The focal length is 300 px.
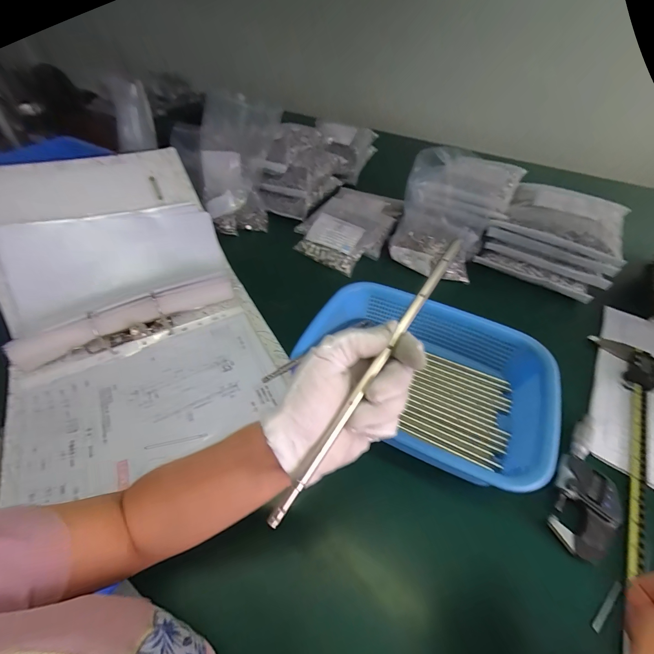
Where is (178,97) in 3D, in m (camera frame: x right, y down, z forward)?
(-0.416, -0.643, 0.846)

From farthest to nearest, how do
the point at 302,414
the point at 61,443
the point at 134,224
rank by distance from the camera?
the point at 134,224
the point at 61,443
the point at 302,414

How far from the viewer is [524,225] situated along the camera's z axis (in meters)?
0.491

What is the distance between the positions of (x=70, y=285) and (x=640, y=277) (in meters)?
1.010

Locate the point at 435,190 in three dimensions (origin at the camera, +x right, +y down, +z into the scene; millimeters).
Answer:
(182, -228, 505)

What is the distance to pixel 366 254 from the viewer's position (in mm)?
589

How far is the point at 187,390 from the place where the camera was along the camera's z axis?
40.1cm

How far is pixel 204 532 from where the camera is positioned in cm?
24.2

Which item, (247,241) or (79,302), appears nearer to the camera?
(79,302)

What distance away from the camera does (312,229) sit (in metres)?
0.600

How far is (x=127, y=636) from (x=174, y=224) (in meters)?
0.522

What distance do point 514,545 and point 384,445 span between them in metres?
0.158

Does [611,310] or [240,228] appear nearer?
[611,310]

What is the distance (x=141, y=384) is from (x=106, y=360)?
0.067 meters

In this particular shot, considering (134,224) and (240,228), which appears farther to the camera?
(240,228)

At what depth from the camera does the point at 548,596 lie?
0.286m

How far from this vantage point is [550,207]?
509 millimetres

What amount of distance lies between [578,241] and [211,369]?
58.5 centimetres

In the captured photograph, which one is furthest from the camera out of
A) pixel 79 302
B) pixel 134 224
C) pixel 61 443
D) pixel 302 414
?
pixel 134 224

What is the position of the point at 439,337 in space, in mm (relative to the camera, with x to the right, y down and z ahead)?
(163, 15, 441)

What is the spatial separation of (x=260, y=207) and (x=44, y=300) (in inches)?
15.60

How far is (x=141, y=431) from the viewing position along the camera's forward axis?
36.2 centimetres

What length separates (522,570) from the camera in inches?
11.86
